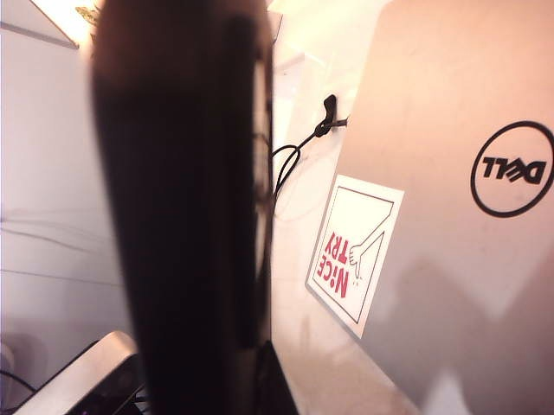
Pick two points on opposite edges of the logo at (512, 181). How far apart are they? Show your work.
Actual span ≈ 3.9 cm
Endpoints: (512, 124), (512, 215)
Apparent span = 215 - 124 = 91 px
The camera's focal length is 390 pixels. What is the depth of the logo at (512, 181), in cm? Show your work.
Distance from the camera = focal length × actual span / apparent span = 390 × 3.9 / 91 = 16.7 cm
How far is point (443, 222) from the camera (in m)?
0.190
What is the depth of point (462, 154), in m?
0.188
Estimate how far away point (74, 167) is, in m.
1.063
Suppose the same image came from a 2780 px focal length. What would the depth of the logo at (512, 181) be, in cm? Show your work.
Distance from the camera = focal length × actual span / apparent span = 2780 × 3.9 / 91 = 119.1 cm
